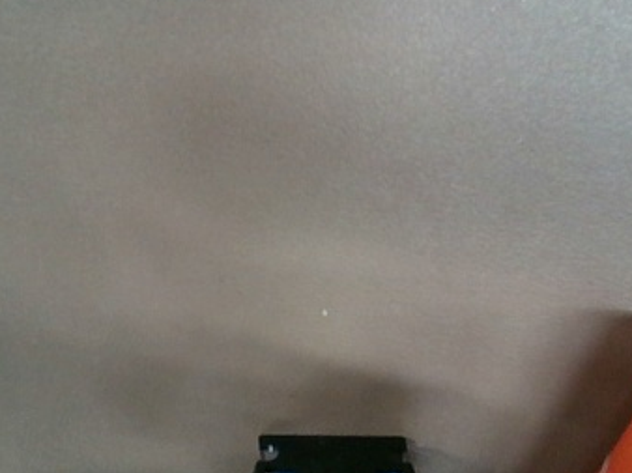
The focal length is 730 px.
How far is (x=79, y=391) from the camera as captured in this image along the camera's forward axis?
0.149 m

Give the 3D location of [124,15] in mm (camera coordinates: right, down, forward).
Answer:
(-32, -36, 120)

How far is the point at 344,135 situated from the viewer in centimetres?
13.0

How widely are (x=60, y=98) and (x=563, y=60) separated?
87mm

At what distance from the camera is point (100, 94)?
12.5 centimetres

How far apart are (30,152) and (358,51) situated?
60mm

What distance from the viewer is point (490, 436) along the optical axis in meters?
0.158

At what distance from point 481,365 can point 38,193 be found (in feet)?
0.308

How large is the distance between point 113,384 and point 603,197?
0.104m

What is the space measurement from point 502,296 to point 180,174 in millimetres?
67

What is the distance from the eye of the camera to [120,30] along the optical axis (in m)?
0.121

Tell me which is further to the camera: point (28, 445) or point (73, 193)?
point (28, 445)

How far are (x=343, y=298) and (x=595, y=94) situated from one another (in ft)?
0.194

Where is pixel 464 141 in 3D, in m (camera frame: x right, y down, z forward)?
(0.027, -0.017, 0.131)

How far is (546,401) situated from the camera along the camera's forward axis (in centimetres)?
15.5

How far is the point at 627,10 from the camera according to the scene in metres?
0.123

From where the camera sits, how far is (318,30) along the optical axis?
4.83 inches

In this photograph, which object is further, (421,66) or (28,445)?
(28,445)

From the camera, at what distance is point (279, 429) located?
155 millimetres

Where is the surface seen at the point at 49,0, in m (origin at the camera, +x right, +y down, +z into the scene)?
(-0.044, -0.039, 0.119)

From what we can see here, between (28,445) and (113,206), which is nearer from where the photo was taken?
(113,206)
